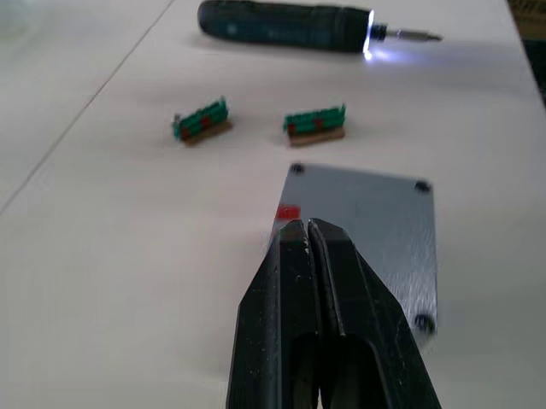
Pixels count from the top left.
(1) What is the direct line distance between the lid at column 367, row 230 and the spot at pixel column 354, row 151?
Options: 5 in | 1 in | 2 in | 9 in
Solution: 5 in
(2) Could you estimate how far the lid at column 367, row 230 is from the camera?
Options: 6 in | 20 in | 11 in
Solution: 6 in
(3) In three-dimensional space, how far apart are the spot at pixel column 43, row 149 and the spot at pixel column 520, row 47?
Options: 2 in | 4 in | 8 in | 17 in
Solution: 17 in
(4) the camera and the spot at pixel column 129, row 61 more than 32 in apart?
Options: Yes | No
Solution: No
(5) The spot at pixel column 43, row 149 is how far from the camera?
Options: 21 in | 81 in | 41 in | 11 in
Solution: 11 in
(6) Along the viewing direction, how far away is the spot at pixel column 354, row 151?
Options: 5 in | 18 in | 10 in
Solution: 10 in
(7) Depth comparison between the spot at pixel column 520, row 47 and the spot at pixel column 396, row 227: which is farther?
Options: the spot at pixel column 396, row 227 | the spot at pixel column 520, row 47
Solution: the spot at pixel column 520, row 47
